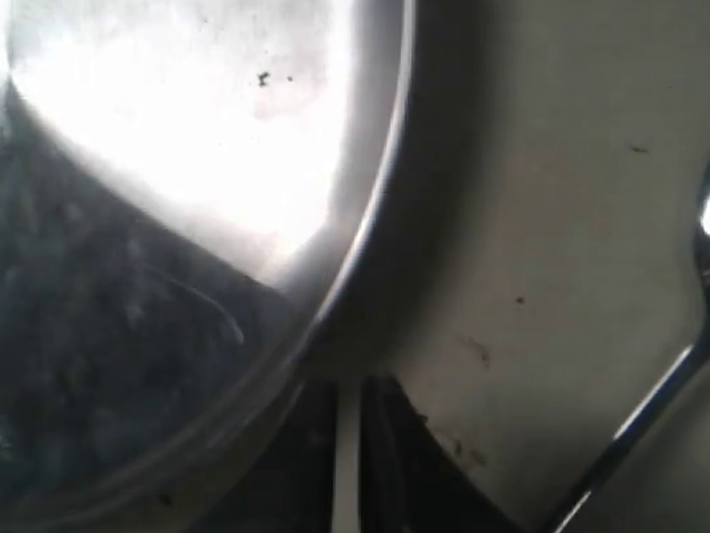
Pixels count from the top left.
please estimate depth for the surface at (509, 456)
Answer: Roughly 143 millimetres.
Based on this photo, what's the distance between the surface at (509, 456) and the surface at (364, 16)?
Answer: The distance is about 104 millimetres.
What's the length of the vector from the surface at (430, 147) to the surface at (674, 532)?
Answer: The distance is about 93 millimetres.
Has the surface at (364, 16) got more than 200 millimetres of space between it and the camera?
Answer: No
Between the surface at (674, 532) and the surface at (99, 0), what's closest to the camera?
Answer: It looks like the surface at (674, 532) is nearer.
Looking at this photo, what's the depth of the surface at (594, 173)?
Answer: Around 138 millimetres.
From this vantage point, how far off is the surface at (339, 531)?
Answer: The depth is 157 millimetres.
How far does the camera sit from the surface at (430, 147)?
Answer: It's 149 millimetres away.
